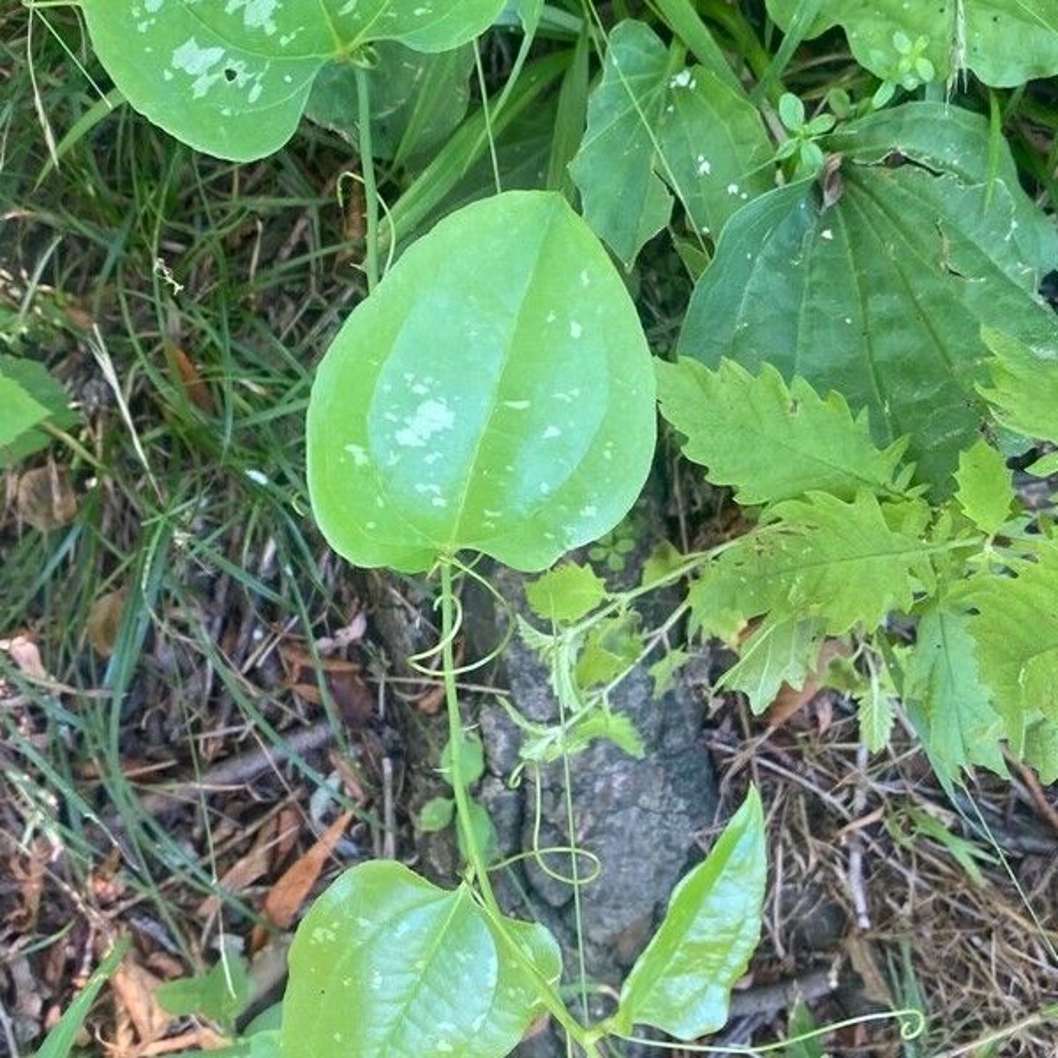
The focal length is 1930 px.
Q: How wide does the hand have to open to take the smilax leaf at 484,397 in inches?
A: Approx. 3.4 inches
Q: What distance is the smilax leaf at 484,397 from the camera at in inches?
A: Approx. 16.9 inches
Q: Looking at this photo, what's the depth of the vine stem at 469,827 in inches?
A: Approx. 17.4 inches
